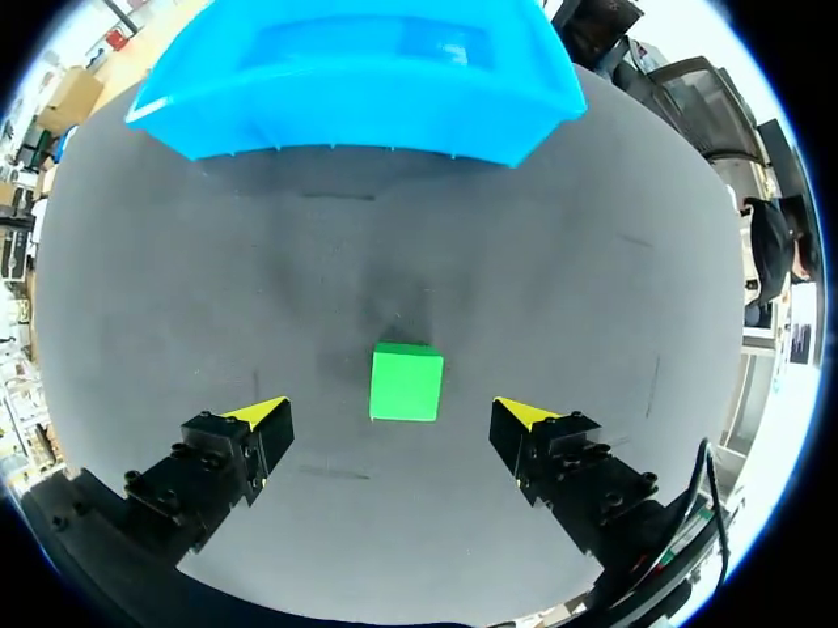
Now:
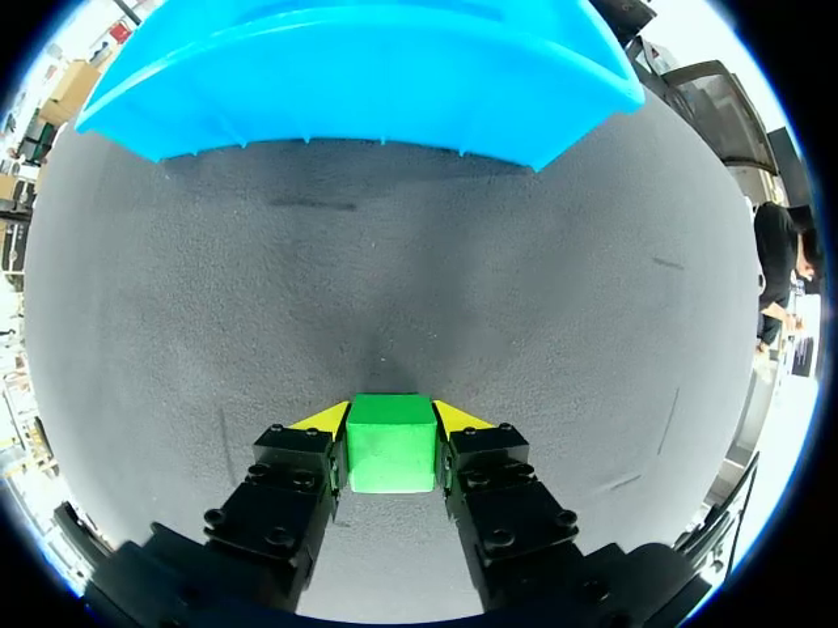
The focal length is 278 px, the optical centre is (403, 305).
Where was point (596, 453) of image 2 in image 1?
[586, 408]
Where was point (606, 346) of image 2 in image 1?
[584, 309]
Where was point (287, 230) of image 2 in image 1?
[319, 217]
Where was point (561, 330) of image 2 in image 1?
[542, 293]
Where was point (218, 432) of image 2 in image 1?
[249, 395]
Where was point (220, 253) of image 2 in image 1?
[259, 236]
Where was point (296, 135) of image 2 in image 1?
[324, 142]
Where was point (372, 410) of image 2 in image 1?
[392, 353]
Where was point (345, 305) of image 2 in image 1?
[367, 274]
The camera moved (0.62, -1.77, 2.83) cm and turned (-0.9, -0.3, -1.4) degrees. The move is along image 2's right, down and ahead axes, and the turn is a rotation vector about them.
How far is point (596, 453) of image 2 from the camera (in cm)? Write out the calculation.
Same point in image 1: (586, 408)
Lens distortion: too large to triangulate
Depth by eye ≈ 11.3 cm
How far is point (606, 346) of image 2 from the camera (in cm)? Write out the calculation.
Same point in image 1: (584, 309)
Lens distortion: too large to triangulate
Depth by eye ≈ 11.0 cm
